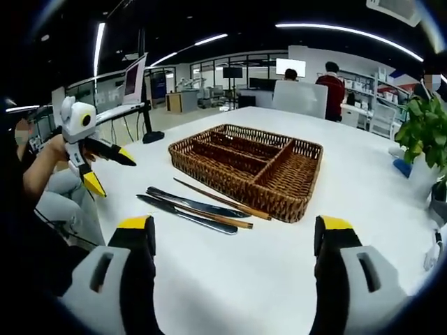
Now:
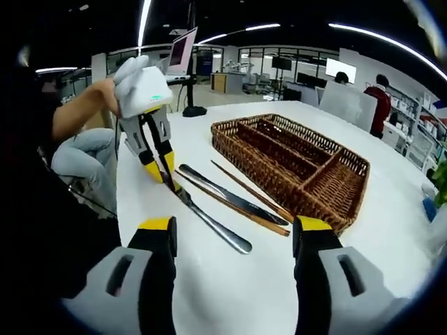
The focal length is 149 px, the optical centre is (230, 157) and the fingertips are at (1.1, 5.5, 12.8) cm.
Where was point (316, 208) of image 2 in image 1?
[270, 196]
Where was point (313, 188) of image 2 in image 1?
[269, 181]
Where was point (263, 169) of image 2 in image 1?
[218, 175]
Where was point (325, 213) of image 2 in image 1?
[279, 198]
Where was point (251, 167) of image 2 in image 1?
[207, 176]
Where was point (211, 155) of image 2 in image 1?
[173, 173]
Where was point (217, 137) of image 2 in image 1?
[175, 156]
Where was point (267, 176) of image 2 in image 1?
[222, 180]
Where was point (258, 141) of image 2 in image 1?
[212, 152]
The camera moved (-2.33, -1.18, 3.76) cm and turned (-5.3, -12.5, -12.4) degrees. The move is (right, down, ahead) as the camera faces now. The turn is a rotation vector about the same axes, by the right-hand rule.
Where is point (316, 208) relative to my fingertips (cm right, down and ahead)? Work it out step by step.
Match in image 1: (270, 196)
Lens distortion: too large to triangulate
Depth by eye ≈ 16.8 cm
Right of the camera ≈ 11.7 cm
Down from the camera ≈ 7.0 cm
From the fingertips = (right, down, depth) − fingertips = (11.7, 7.0, 16.8) − (1.1, 5.5, 12.8) = (10.6, 1.5, 4.0) cm
Would the fingertips close on that exact spot? no
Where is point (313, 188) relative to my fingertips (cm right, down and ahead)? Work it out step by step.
Match in image 1: (269, 181)
Lens distortion: too large to triangulate
Depth by eye ≈ 24.8 cm
Right of the camera ≈ 16.0 cm
Down from the camera ≈ 6.1 cm
From the fingertips = (right, down, depth) − fingertips = (16.0, 6.1, 24.8) − (1.1, 5.5, 12.8) = (14.9, 0.6, 12.0) cm
Would the fingertips close on that exact spot? no
